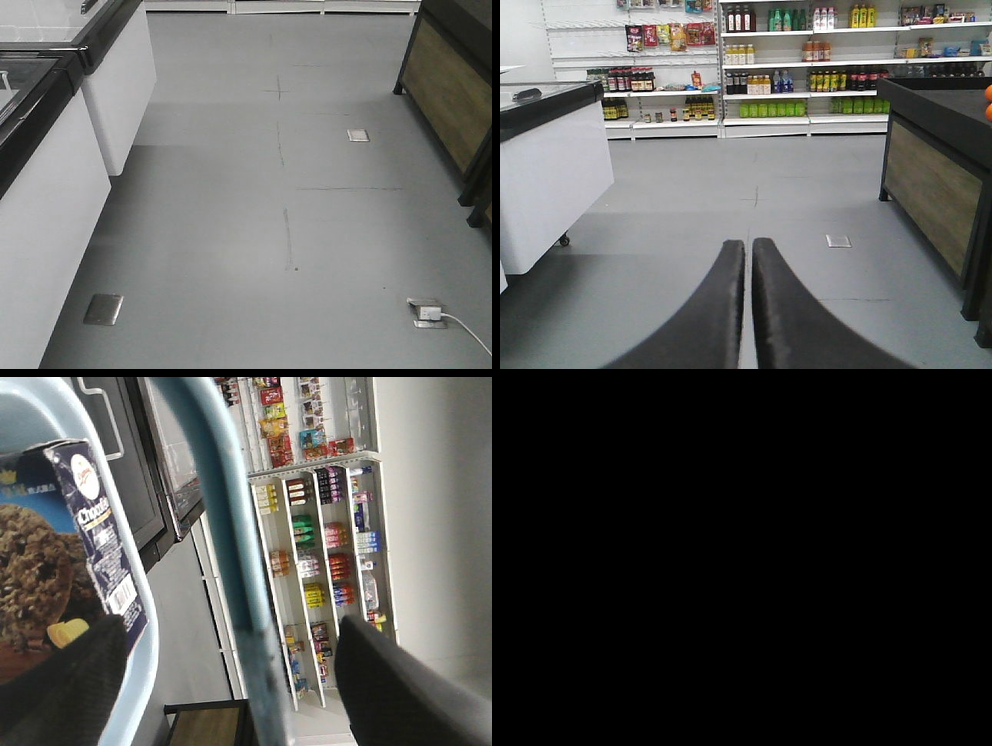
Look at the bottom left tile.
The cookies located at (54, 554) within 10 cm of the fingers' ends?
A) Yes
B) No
B)
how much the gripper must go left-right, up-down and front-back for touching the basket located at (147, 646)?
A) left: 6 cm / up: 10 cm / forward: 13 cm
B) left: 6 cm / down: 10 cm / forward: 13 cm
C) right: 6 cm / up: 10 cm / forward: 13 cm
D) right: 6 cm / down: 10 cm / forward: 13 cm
B)
